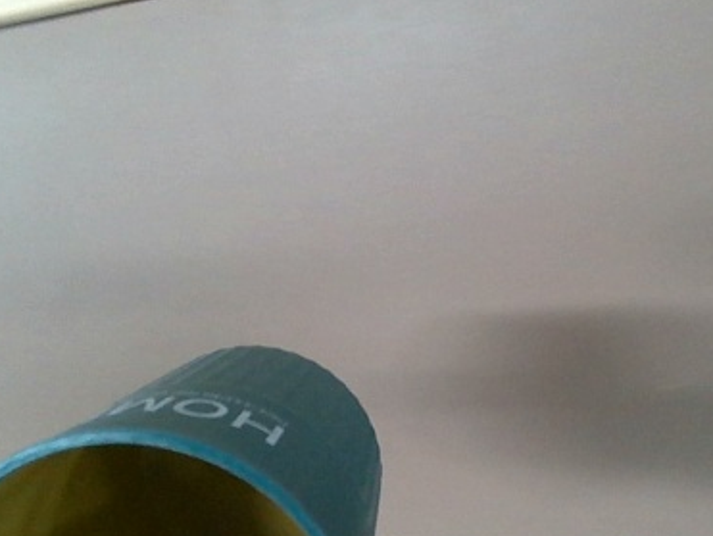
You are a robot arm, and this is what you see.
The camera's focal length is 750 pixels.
> Compute the depth of the cup seen at [204, 517] in camera coordinates.
214 millimeters.
> What is the depth value of the point at [652, 58]?
299 millimeters.
> Find the distance between the point at [248, 189] and the camera.
388 millimeters.
> If I'm looking through this camera, how far away is the point at [637, 481]?
340 millimeters.
> Could you figure out which of the point at [704, 385] and the point at [439, 487] is farther away?
The point at [439, 487].
> i need the depth for the point at [429, 102]
340 millimeters.
> Given 170 millimeters, is the point at [548, 206] nearer the camera than that?
No.
